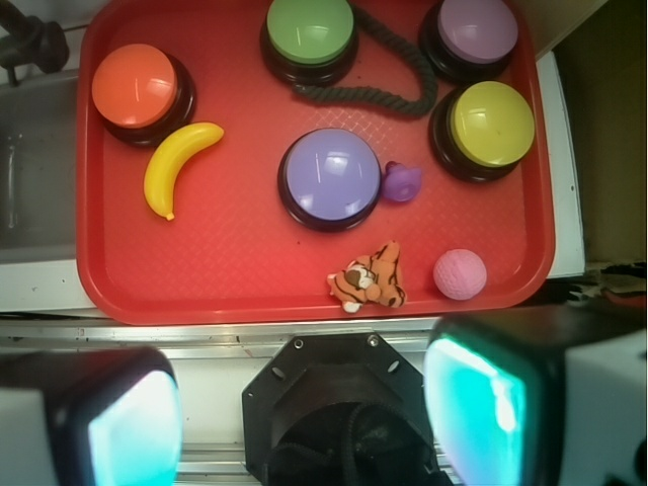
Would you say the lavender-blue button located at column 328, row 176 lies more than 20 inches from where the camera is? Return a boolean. false
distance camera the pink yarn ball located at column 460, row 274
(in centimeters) Its depth is about 28.4 centimeters.
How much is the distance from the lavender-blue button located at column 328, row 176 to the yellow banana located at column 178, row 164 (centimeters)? Estimated: 13.9 centimeters.
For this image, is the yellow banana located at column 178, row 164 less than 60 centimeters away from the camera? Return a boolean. true
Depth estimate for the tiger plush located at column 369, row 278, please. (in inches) It's roughly 11.4 inches from the lens.
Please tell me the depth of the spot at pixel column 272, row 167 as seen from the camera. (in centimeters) The camera is 32.0 centimeters from the spot at pixel column 272, row 167.
